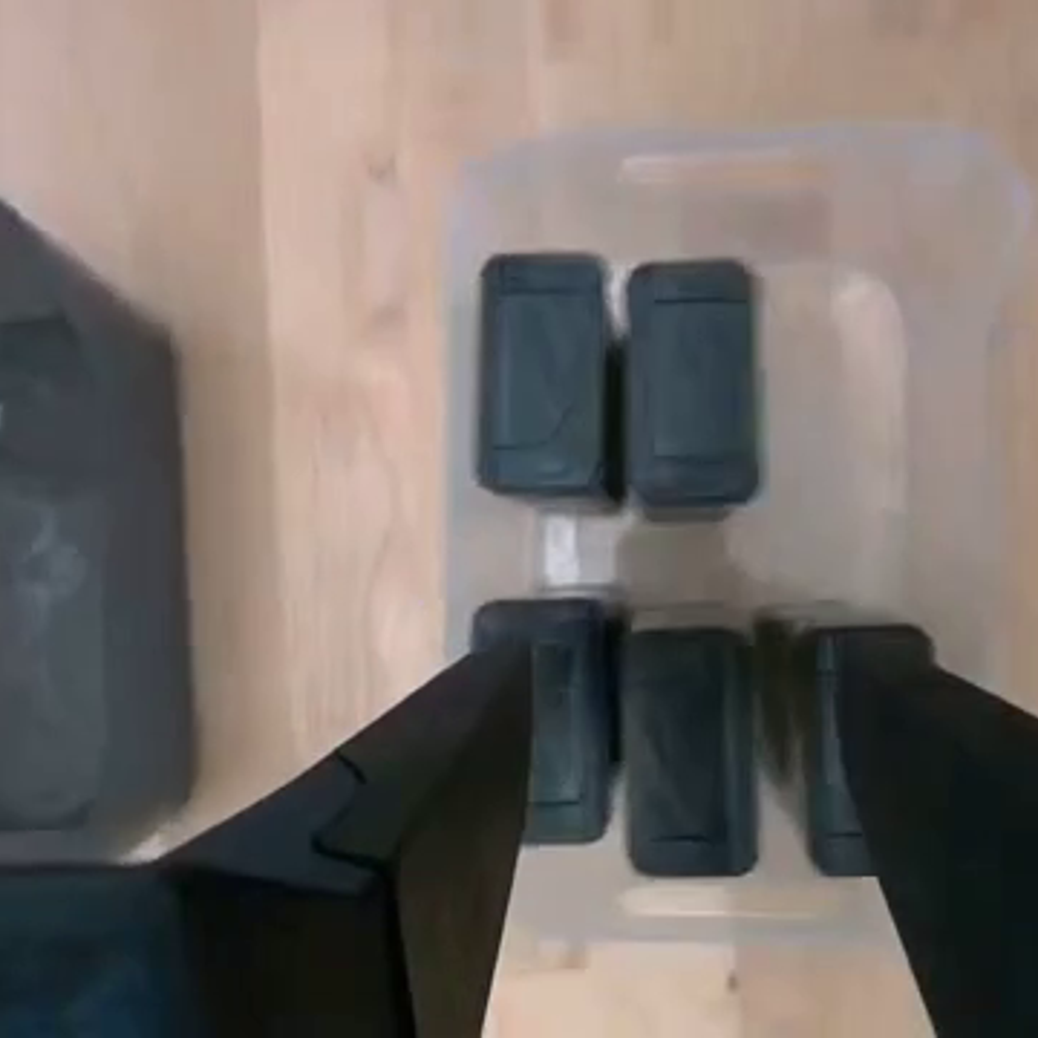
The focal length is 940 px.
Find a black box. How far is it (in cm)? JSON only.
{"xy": [690, 364], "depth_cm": 21.7}
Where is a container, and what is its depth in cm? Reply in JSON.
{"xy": [869, 214], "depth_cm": 30.1}
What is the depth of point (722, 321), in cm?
21.7
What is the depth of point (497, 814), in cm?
8.8
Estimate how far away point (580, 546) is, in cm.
30.4
